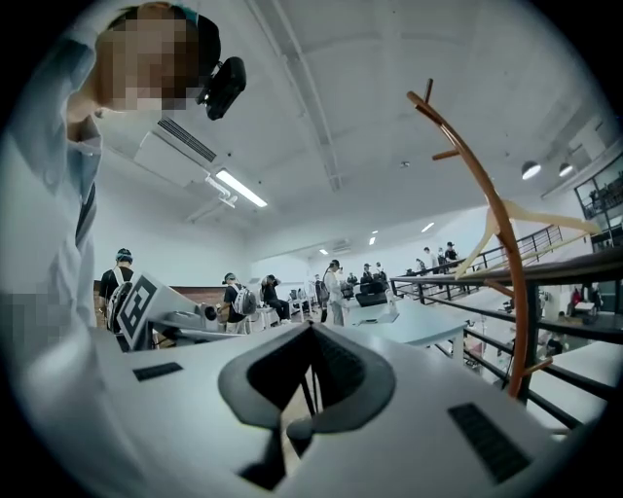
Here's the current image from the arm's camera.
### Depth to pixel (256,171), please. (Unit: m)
About 2.56 m

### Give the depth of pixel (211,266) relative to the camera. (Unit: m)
About 2.97 m

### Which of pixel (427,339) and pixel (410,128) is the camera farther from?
Pixel (410,128)

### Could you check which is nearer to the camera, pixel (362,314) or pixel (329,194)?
Pixel (362,314)

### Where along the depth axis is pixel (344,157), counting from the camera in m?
About 2.67 m

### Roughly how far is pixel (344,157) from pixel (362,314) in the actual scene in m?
About 2.87 m

